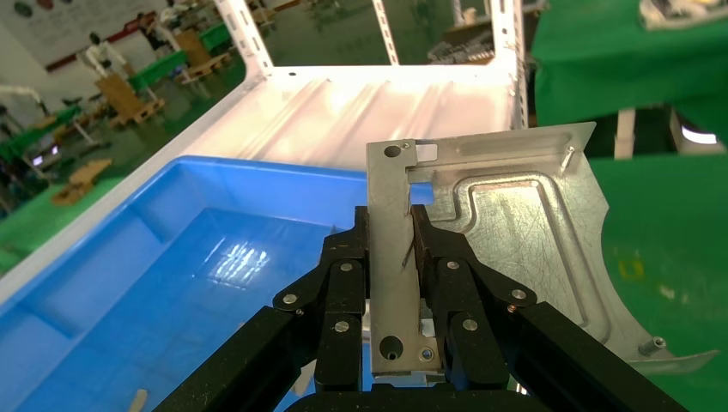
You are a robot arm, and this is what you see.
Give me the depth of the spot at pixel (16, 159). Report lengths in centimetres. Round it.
356 cm.
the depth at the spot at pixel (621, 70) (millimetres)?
1137 mm.
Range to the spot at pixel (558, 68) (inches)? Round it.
48 in.
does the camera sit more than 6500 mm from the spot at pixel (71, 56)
No.
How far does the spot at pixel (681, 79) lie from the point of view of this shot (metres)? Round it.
1.08 m.
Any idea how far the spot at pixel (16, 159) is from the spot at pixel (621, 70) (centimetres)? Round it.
479 cm.
